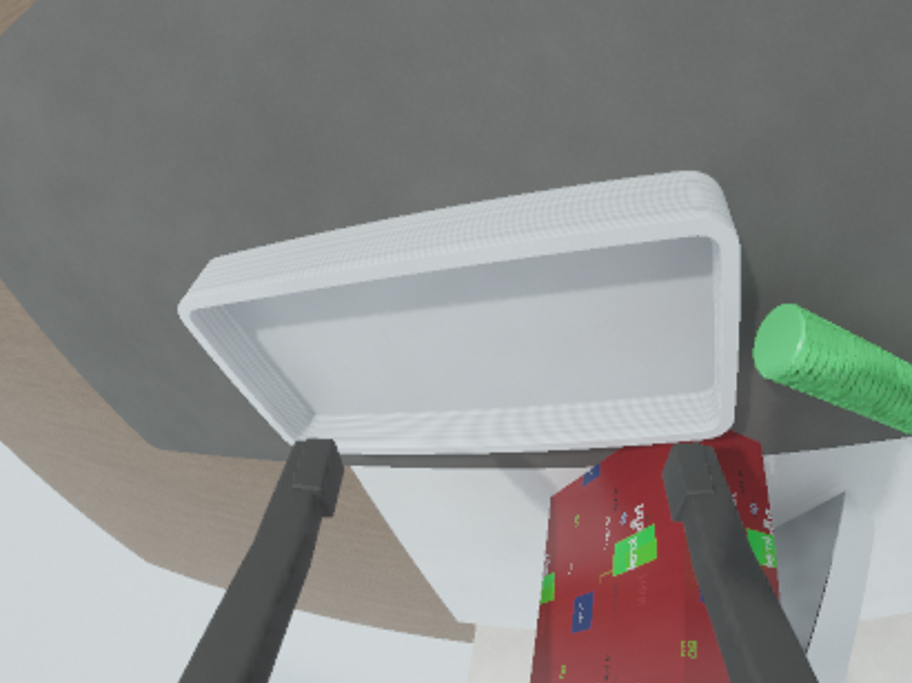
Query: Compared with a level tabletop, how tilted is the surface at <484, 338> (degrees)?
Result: Around 0 deg
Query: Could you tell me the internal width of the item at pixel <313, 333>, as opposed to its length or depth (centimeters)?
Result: Around 7 cm
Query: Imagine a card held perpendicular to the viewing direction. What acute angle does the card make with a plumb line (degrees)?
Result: Around 41 deg
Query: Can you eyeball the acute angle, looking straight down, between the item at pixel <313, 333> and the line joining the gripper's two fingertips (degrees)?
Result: Around 16 deg
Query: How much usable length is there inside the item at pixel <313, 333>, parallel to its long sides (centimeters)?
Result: Around 14 cm
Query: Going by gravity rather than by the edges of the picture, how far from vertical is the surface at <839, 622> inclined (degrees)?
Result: Around 0 deg
